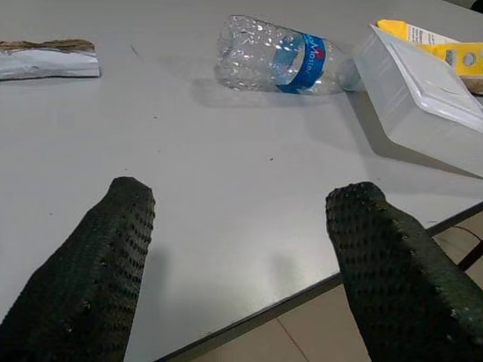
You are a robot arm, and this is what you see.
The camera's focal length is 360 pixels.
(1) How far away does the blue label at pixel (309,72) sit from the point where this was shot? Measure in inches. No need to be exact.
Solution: Roughly 12 inches.
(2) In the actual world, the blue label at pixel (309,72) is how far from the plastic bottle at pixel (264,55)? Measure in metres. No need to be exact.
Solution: Best guess: 0.04 metres.
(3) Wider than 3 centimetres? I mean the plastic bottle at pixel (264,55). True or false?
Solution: true
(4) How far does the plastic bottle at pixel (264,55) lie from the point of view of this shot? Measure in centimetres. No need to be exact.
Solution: 30 centimetres, roughly.
